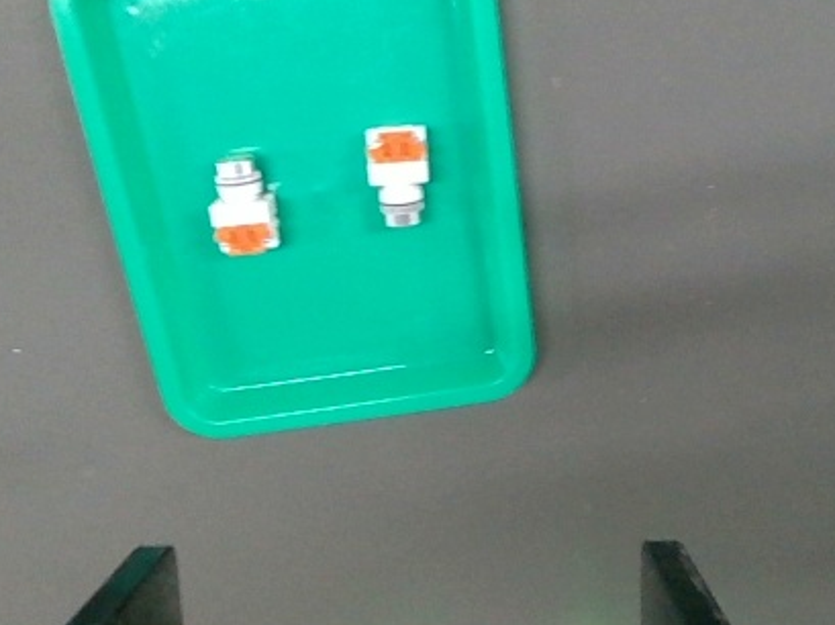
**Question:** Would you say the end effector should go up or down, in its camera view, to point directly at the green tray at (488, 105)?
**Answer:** Up

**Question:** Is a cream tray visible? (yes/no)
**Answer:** No

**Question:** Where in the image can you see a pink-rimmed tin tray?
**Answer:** I'd need a view that shows the pink-rimmed tin tray, and this one doesn't.

